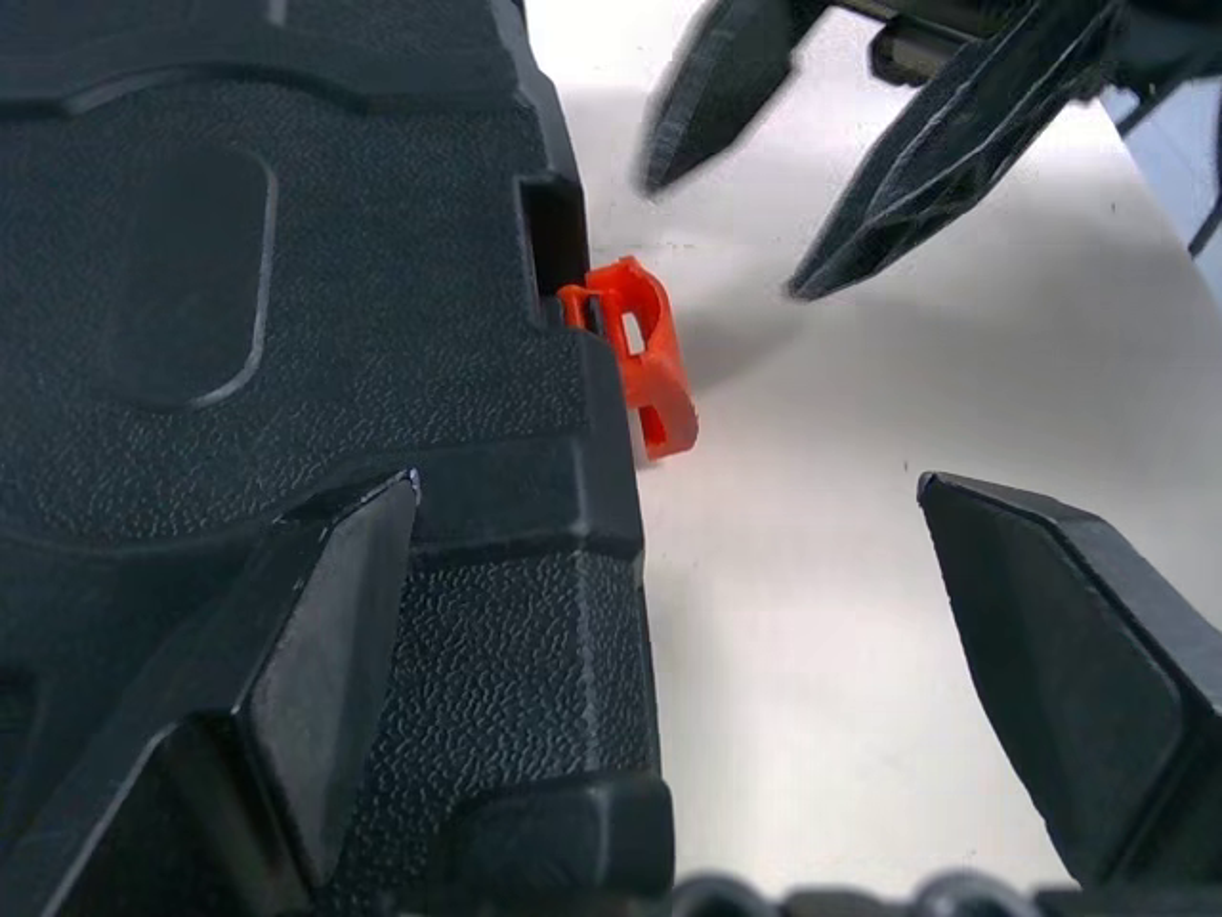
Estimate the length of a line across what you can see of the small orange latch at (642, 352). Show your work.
Real size ≈ 4.0 cm
Opposite edges: (594, 271), (695, 438)
Size in the image = √((695 − 594)² + (438 − 271)²) = 195 px
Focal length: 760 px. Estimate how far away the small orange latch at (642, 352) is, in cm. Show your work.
Distance = focal length × real size / size in the image = 760 × 4.0 / 195 = 15.6 cm
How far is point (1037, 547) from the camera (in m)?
0.076
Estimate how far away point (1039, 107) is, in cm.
12.5
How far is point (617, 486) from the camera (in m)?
0.111
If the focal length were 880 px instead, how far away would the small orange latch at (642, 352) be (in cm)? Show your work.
Distance = focal length × real size / size in the image = 880 × 4.0 / 195 = 18.1 cm
